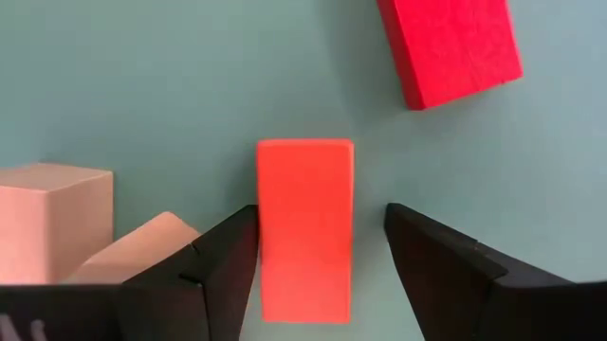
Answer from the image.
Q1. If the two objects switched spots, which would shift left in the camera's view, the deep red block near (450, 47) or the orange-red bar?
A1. The deep red block.

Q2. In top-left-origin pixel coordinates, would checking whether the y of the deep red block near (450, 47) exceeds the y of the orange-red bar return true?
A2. No.

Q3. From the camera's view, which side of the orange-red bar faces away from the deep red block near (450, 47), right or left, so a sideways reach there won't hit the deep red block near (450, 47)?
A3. Left.

